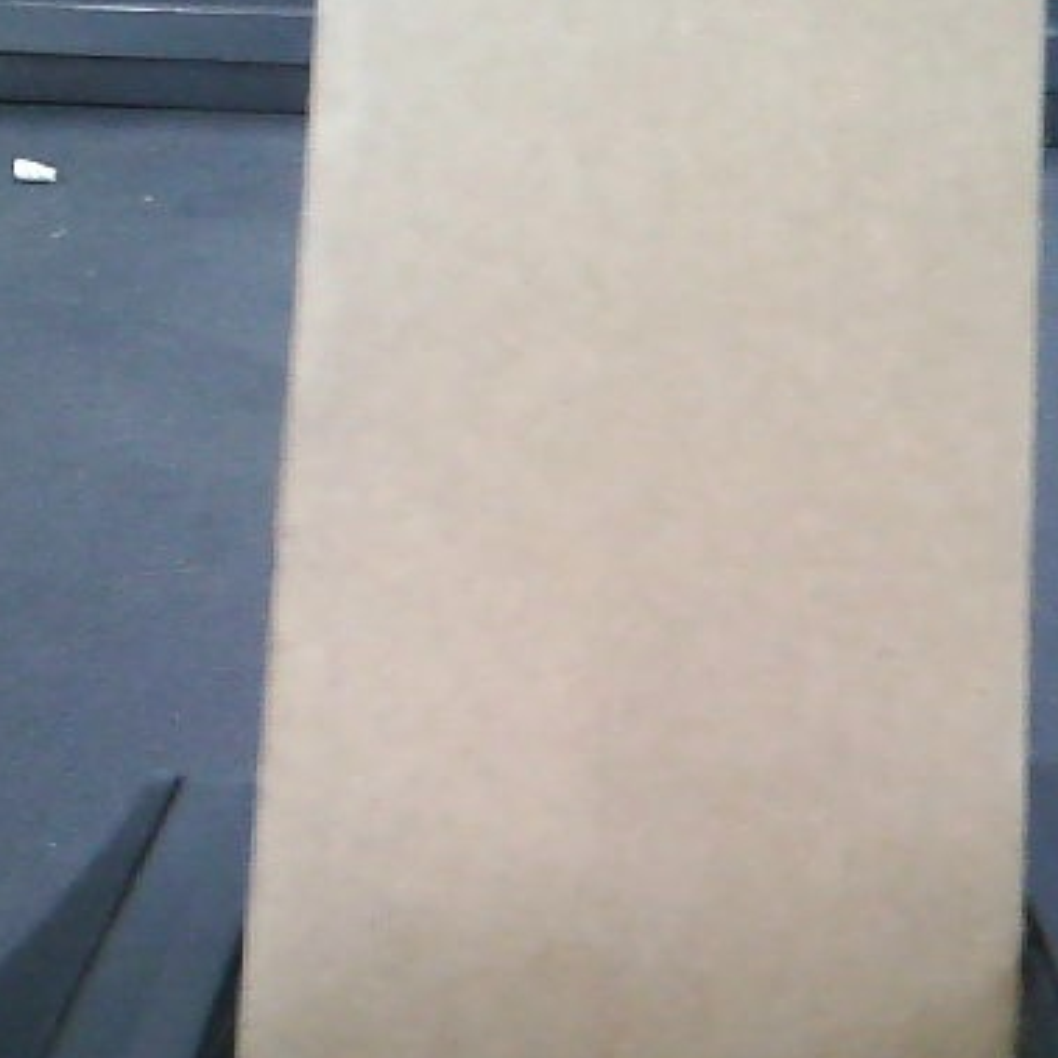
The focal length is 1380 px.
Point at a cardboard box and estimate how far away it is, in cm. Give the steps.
Position in the image: (654, 503)
Edges: (276, 522), (1030, 539)
Size in pixels = √((1030 − 276)² + (539 − 522)²) = 754 px
True size ≈ 4.8 cm
Depth = focal length × true size / size in pixels = 1380 × 4.8 / 754 = 8.8 cm
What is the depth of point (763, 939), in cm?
8.5
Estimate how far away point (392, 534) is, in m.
0.09
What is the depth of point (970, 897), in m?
0.09
